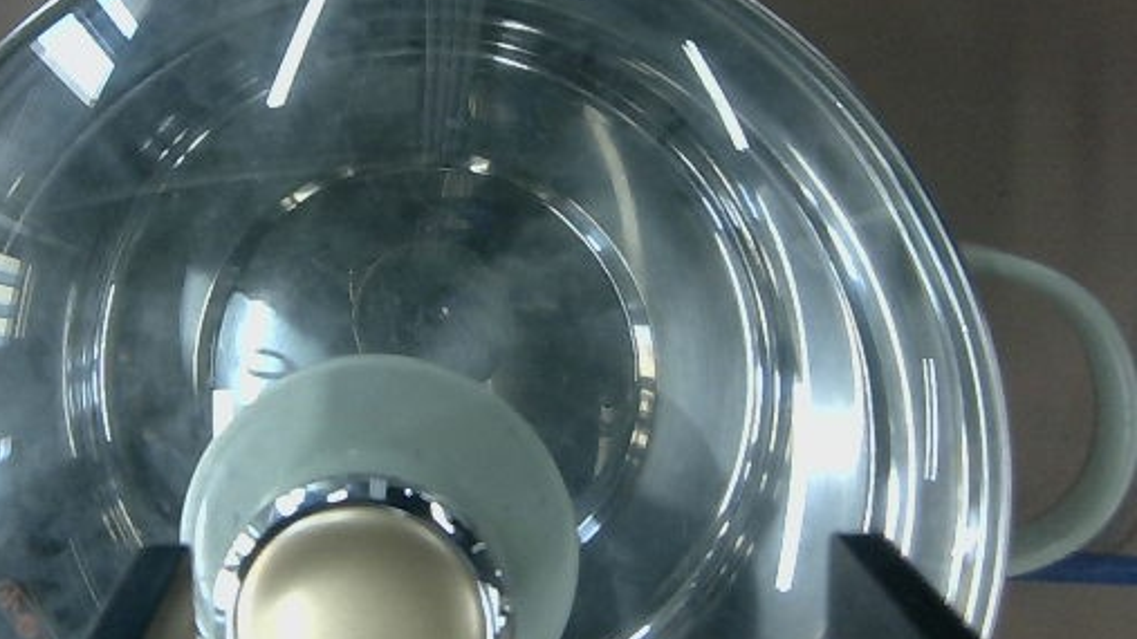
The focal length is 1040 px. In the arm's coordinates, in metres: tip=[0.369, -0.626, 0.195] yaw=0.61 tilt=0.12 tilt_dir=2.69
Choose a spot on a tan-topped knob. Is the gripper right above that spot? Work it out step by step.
Tan-topped knob: at (357, 613)
Where the gripper would land: (503, 562)
Offset right in the picture ≈ -0.022 m
Offset up in the picture ≈ -0.004 m
Picture right, in the arm's axes = (cos(yaw), sin(yaw)) = (cos(0.61), sin(0.61)) = (0.820, 0.573)
Picture up, in the arm's axes = (-sin(yaw), cos(yaw)) = (-0.573, 0.820)
Move = offset right · picture right + offset up · picture up = -0.022 · (0.820, 0.573) + (-0.004) · (-0.573, 0.820) = (-0.016, -0.016) m
Goal = tip + move = (0.369, -0.626) + (-0.016, -0.016) = (0.353, -0.642) m
Distance to move = √((-0.016)² + (-0.016)²) = 0.023 m
Lined up (within 0.02 m)? 0.023 ≥ 0.02, so no
